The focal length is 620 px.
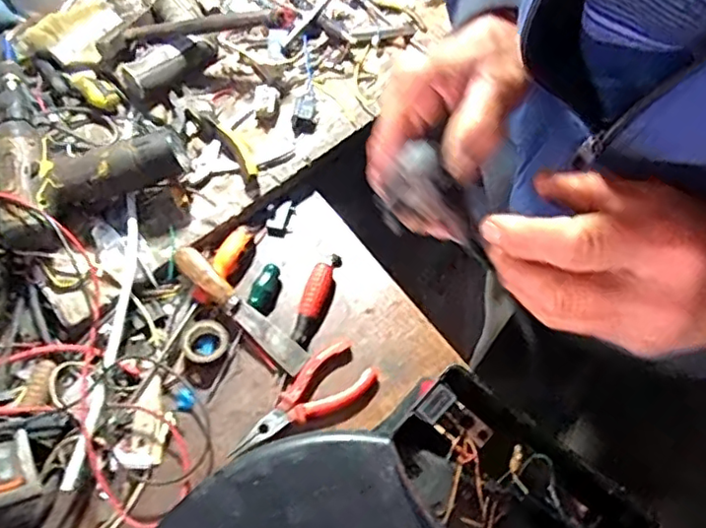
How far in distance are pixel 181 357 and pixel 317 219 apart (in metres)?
0.196

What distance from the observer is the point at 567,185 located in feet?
1.037

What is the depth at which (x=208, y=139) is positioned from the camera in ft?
2.145

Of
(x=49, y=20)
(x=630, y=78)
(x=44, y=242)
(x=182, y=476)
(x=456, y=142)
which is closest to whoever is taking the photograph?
(x=630, y=78)

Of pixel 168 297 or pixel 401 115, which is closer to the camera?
pixel 401 115

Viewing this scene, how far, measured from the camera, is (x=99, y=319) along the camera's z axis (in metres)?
0.588

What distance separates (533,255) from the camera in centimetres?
27.7

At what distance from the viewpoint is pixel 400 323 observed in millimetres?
590

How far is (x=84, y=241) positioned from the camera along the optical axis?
24.25 inches

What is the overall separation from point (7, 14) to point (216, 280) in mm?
485

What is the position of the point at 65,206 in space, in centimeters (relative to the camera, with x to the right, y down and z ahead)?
(-27.6, -5.5, 59.2)

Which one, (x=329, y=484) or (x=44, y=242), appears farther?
(x=44, y=242)

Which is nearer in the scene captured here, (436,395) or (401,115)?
(401,115)

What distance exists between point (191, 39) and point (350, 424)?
44.4cm

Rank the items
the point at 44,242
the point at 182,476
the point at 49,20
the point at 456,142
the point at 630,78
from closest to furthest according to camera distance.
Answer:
the point at 630,78 < the point at 456,142 < the point at 182,476 < the point at 44,242 < the point at 49,20

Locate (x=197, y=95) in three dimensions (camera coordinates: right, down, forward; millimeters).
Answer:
(-171, -186, 677)

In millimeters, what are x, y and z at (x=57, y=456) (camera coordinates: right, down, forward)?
(-255, 166, 532)

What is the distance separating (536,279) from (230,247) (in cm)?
38.6

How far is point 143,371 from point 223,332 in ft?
0.259

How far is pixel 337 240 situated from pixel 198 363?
183 millimetres

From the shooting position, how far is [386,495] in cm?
42.0

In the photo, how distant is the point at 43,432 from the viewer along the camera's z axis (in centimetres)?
53.5

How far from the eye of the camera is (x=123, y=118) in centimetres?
67.1
